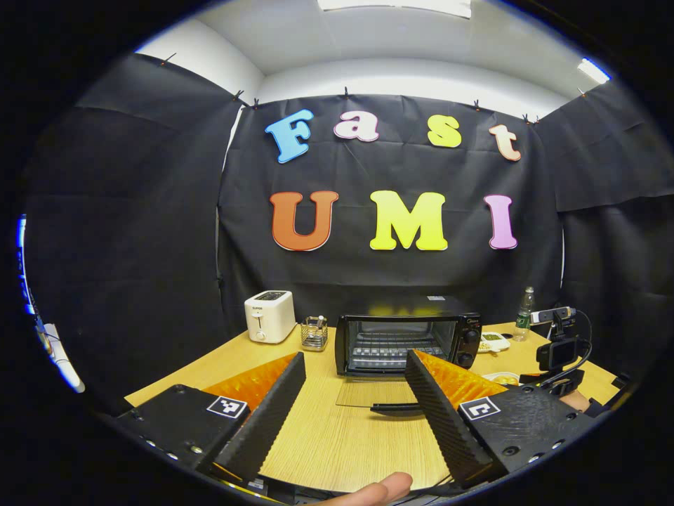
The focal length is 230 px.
1. Say the depth of point (269, 100). I need it in m. No need to be exact.
around 1.03 m
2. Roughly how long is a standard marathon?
About 42 kilometres
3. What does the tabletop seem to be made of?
Light wood or wood laminate
4. From the camera's point of view, is point (189, 348) more than 2 m away?
no
5. Need the closer of point (373, 187) and the white toaster at (269, 316) to the camera.
the white toaster at (269, 316)
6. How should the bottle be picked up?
Gently around its middle, keeping it upright
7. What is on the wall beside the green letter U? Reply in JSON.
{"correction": "the letter U is orange-brown, not green", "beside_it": "a yellow letter M"}
8. Can you tell me which is farther away, point (390, 379) or point (357, 332)?
point (357, 332)
